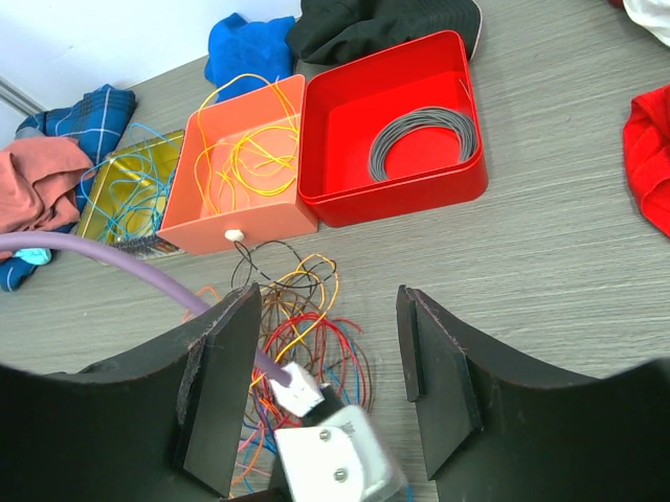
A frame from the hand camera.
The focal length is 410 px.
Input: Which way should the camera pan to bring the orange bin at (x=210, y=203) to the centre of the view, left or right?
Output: left
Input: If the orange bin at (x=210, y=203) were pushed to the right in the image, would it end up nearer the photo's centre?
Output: yes
